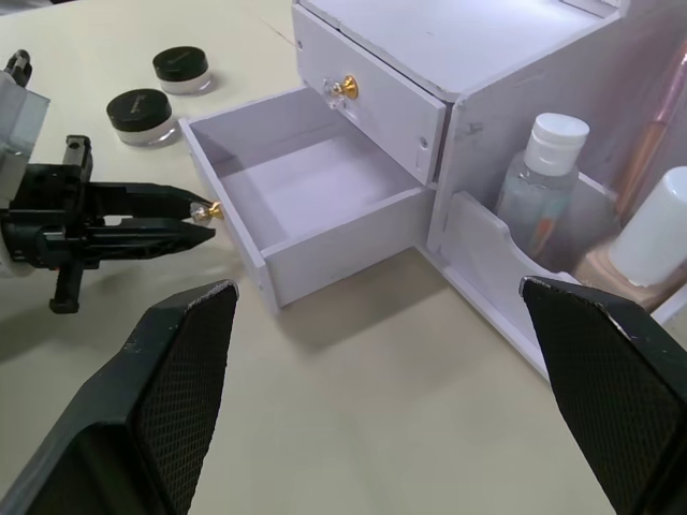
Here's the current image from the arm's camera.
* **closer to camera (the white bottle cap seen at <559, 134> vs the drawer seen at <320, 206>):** white bottle cap
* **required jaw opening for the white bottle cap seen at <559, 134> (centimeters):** 2
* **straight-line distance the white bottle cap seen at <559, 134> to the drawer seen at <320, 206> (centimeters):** 16
